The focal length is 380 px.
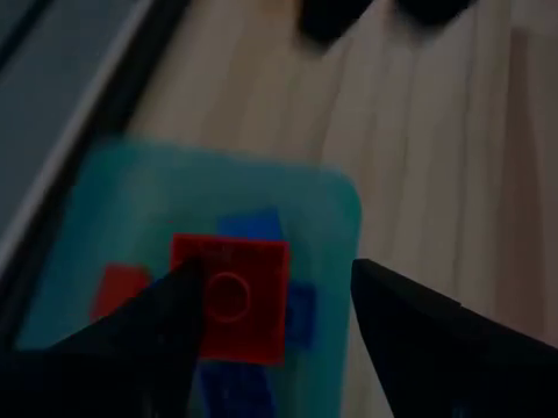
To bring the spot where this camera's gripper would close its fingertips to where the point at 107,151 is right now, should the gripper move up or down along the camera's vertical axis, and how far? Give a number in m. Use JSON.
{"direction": "up", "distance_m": 0.047}

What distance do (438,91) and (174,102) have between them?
18.5 centimetres

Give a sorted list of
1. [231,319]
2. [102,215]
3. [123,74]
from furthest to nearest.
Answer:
[123,74]
[102,215]
[231,319]

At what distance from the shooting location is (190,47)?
0.915 ft

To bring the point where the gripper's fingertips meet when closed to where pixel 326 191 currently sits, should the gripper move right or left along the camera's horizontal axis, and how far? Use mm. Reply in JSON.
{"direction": "right", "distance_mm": 21}

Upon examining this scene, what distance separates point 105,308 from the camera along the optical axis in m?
0.17

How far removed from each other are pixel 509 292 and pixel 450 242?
0.134ft

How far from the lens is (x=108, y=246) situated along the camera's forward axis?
0.639 feet

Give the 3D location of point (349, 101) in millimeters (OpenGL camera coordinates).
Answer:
(48, 75, -266)

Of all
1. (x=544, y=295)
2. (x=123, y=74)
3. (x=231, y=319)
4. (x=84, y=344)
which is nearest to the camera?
(x=84, y=344)

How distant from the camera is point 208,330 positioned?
0.10 meters

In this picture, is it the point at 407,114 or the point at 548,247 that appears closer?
the point at 548,247

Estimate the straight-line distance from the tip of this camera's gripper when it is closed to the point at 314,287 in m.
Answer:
0.09

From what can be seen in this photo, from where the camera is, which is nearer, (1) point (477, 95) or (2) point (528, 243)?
(2) point (528, 243)

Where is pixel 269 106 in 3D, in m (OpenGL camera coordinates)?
(-0.007, 0.071, -0.262)

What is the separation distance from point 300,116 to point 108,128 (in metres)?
0.13

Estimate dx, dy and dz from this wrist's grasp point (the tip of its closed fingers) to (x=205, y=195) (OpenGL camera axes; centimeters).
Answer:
(-4.2, 2.7, -9.1)

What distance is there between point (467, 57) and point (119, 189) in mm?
261

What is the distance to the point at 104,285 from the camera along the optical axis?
0.18 m

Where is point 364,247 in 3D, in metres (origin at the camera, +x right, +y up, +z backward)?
(0.050, -0.023, -0.227)

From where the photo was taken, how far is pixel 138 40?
26.2cm

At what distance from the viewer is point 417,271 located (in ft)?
0.73

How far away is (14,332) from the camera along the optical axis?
187mm

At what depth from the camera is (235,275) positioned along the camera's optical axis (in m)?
0.10

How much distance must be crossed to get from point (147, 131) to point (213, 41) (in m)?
0.09

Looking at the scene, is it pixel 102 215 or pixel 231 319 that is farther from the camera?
pixel 102 215

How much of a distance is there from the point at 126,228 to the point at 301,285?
0.10 metres
